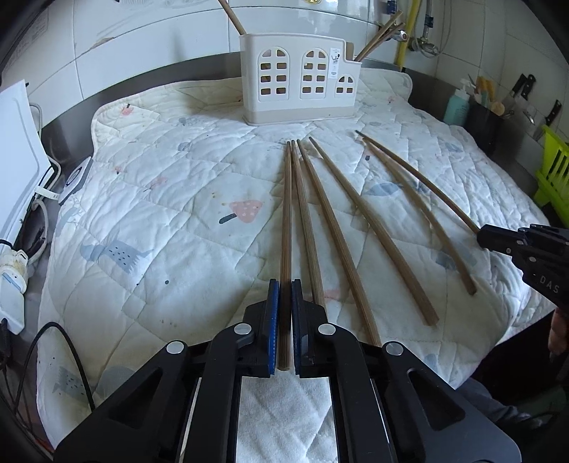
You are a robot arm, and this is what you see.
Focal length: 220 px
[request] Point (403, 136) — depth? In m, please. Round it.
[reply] ~0.30 m
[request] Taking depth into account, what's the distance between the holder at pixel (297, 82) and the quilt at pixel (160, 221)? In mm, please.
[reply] ~258 mm
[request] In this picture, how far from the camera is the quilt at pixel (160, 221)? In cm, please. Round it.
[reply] ~16 cm
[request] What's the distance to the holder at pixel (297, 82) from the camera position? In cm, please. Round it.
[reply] ~26 cm
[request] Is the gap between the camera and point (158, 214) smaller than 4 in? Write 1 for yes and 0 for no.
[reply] 0
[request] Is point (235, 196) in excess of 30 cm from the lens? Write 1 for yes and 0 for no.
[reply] 0
